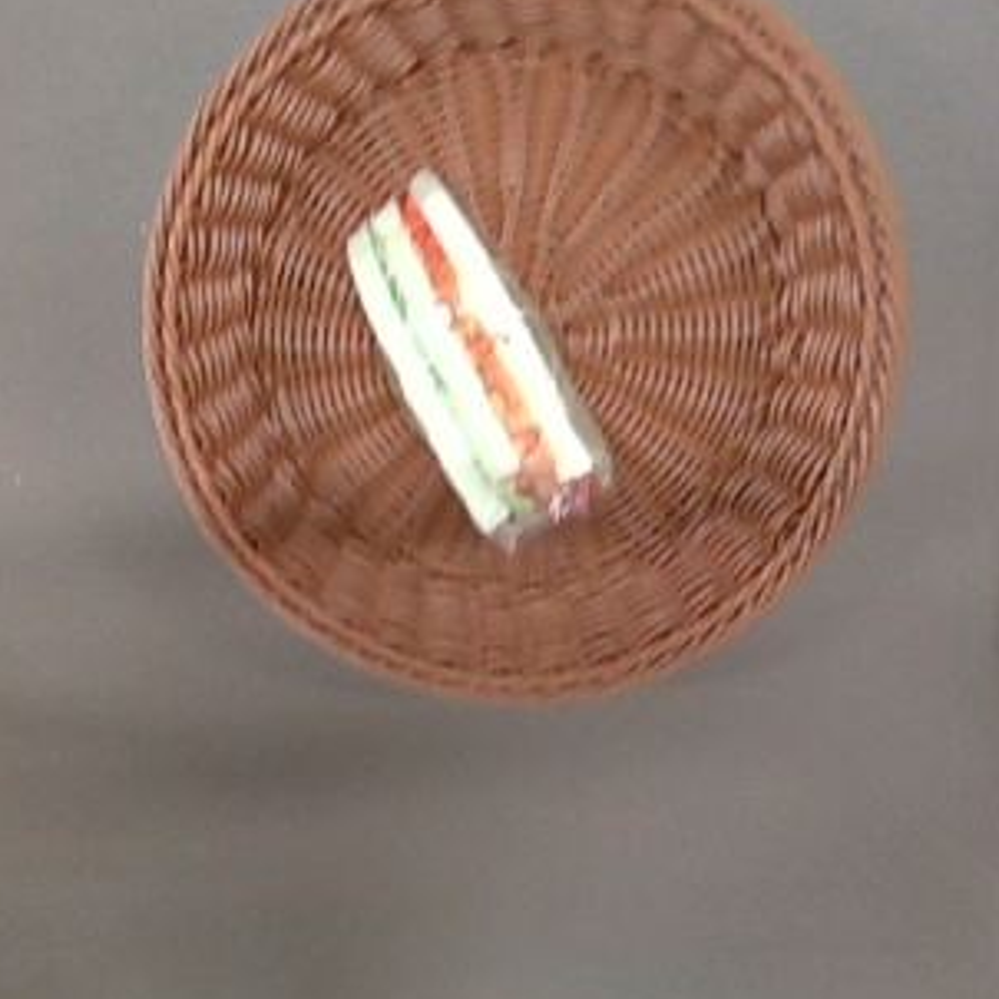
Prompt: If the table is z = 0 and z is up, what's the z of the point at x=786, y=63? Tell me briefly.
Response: It's 2.3 inches up.

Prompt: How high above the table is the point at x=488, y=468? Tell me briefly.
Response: It's 4.9 inches up.

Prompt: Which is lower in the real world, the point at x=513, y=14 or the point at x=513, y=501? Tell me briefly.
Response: The point at x=513, y=14 is lower.

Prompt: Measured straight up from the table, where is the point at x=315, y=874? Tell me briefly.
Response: It's 0.0 inches up.

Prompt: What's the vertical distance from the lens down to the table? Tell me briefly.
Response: The camera is at 22.2 inches.

